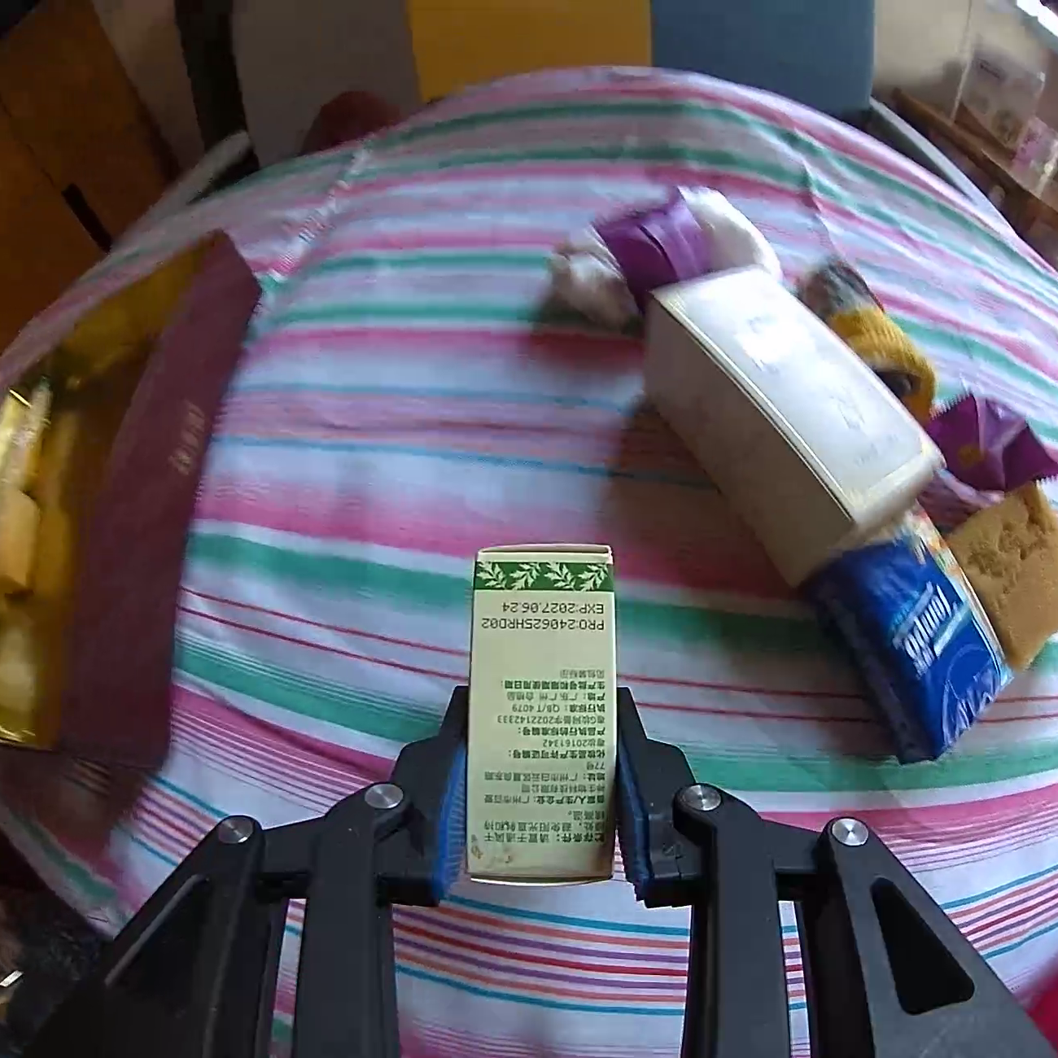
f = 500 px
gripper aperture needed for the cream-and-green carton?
approx. 3.0 cm

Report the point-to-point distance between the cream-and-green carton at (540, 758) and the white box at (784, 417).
approx. 12.2 cm

